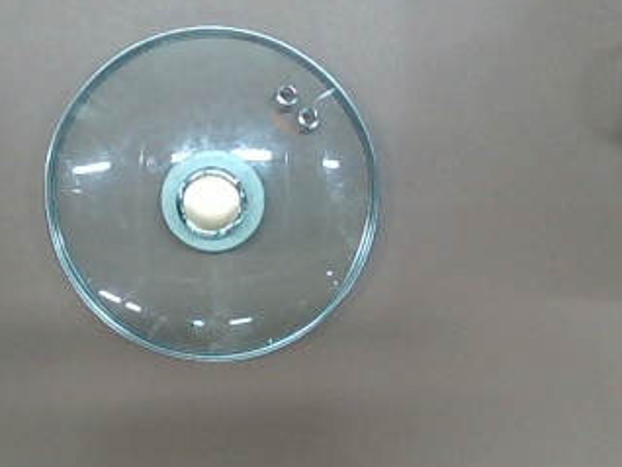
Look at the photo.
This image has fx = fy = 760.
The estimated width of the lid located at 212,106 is 0.239 metres.
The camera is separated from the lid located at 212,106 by 0.538 metres.
